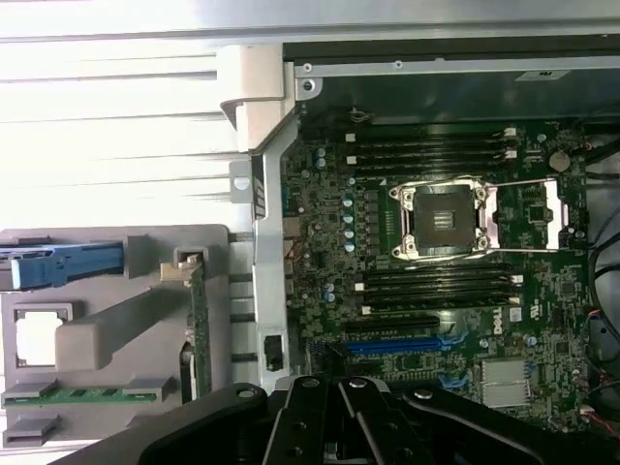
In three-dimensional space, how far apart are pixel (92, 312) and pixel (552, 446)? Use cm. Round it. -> 39
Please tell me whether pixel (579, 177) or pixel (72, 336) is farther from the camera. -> pixel (579, 177)
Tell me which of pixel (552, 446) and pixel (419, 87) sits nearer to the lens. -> pixel (552, 446)
